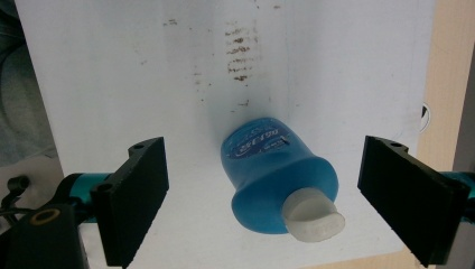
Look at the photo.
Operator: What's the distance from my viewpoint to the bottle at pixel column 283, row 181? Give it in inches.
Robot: 6.6 inches
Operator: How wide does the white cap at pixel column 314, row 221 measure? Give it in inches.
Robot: 1.2 inches
